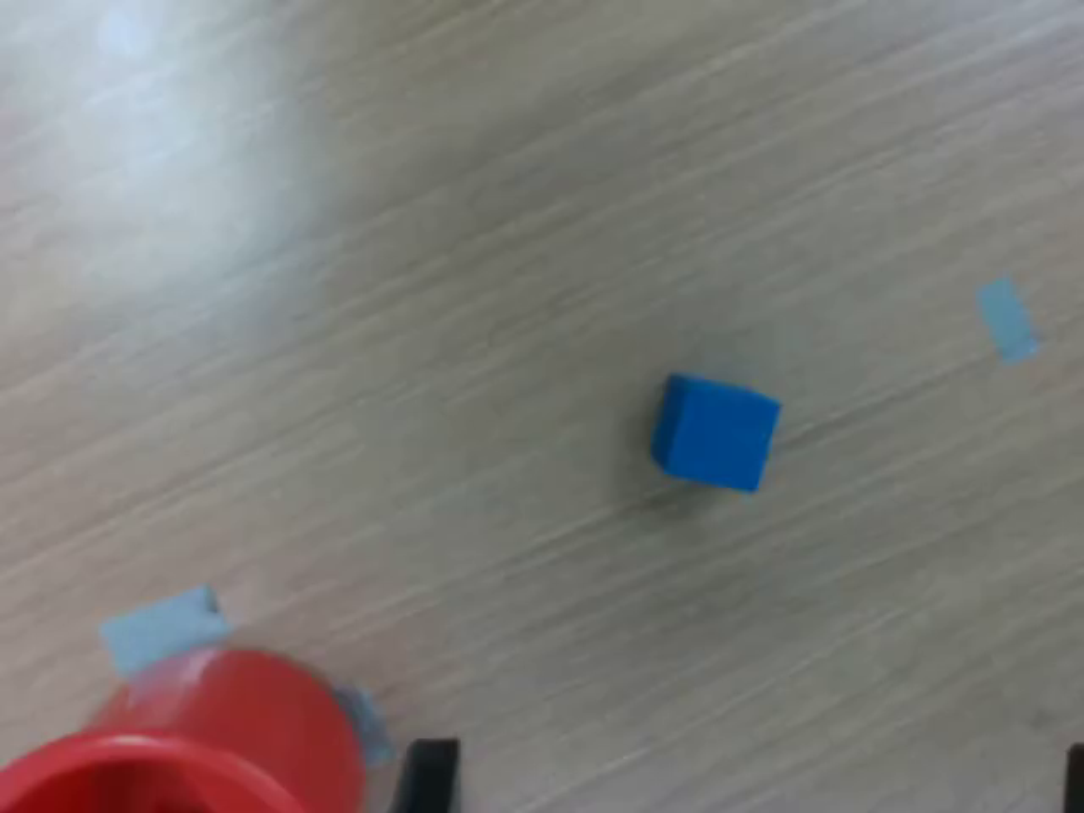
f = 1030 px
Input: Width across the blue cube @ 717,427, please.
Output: 3.1 centimeters.
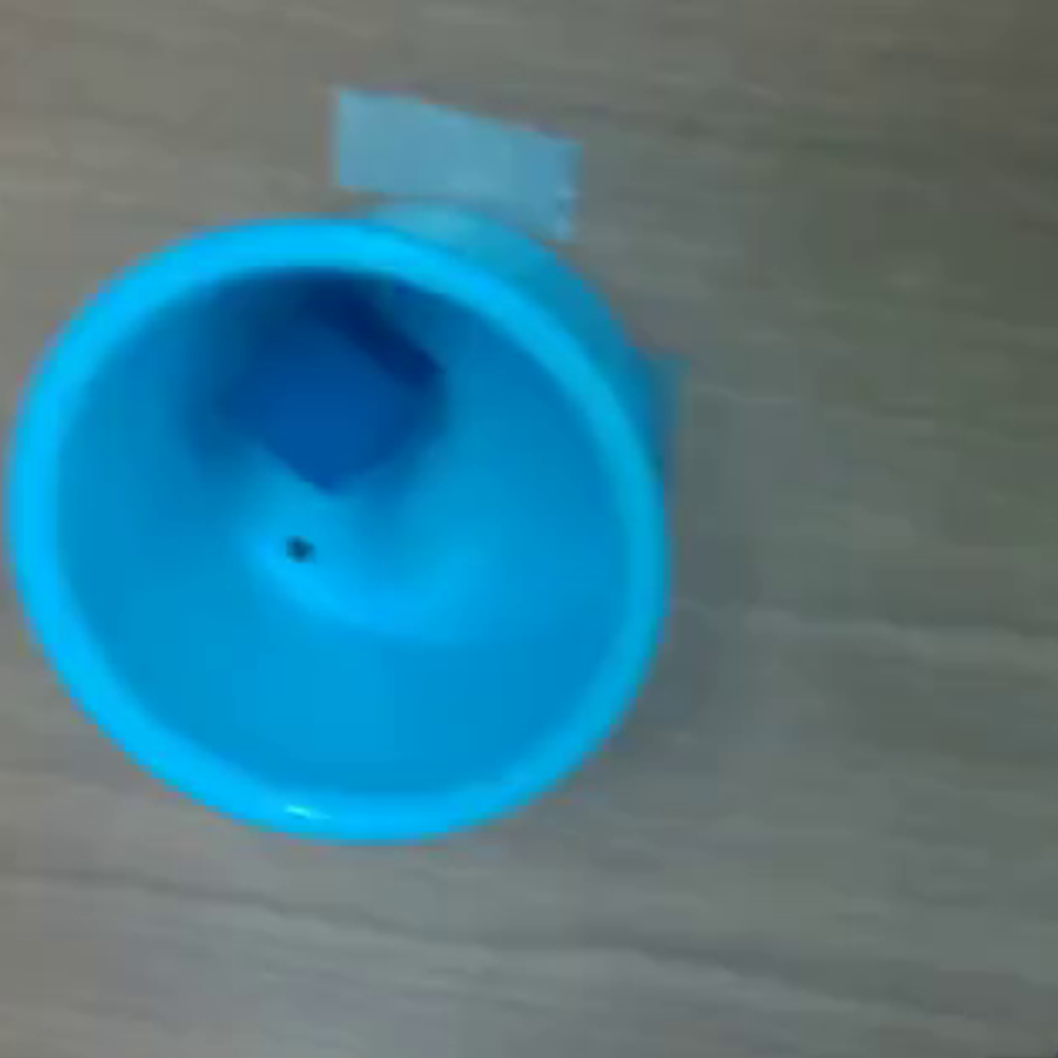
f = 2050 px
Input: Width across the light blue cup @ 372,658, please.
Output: 10.0 centimeters.
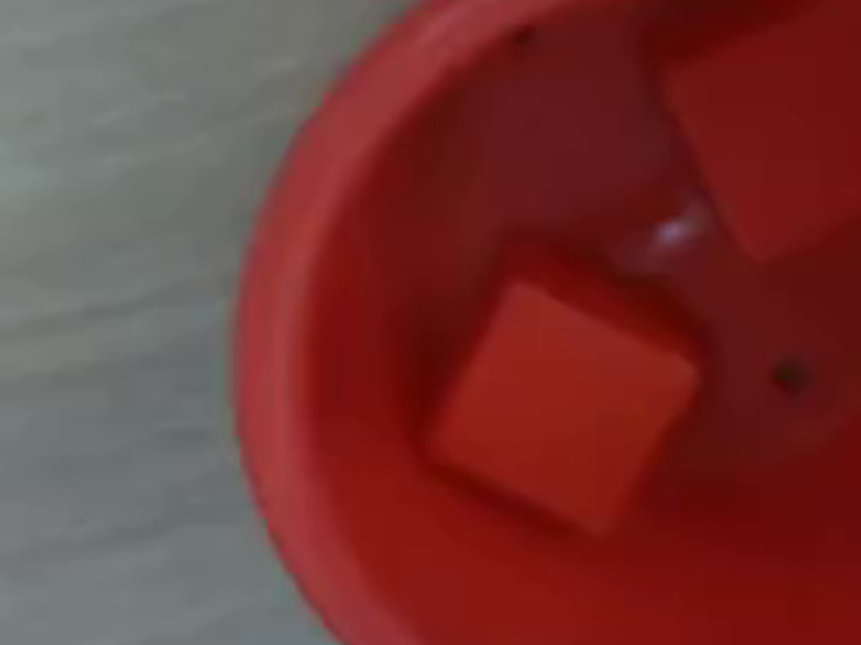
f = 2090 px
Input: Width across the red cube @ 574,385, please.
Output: 2.6 centimeters.
